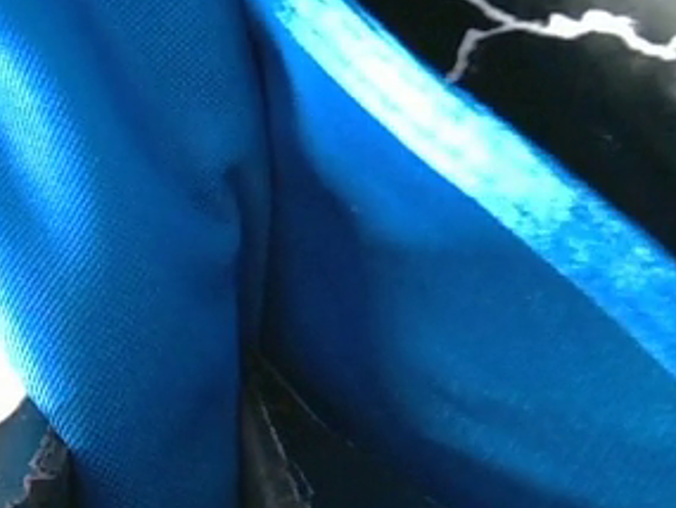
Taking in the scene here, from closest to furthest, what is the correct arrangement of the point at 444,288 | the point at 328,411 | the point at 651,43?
the point at 651,43 < the point at 444,288 < the point at 328,411

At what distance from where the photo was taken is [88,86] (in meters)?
0.10

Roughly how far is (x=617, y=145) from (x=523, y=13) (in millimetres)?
13

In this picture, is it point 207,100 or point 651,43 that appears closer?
point 651,43

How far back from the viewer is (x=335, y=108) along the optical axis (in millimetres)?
96

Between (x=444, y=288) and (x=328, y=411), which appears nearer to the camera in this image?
(x=444, y=288)

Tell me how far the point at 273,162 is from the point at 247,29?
0.02 metres

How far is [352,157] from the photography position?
9.7 cm

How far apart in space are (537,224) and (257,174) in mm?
40

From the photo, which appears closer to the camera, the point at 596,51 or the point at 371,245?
the point at 596,51

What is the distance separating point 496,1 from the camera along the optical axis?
0.254 ft

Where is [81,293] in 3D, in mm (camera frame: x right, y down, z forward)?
(-28, 4, 98)

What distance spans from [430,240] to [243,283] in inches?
1.16

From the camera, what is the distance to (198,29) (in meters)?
0.10

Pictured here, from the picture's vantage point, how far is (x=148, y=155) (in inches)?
3.90

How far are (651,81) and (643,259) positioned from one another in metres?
0.01

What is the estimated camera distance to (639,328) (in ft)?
0.23

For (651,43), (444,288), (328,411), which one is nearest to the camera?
(651,43)

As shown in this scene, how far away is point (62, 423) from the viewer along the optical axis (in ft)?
0.33

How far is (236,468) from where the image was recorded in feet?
0.36

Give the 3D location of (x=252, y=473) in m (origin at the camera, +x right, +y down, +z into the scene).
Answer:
(-0.010, 0.024, 0.103)

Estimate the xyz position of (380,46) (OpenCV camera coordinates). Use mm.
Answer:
(4, -19, 86)
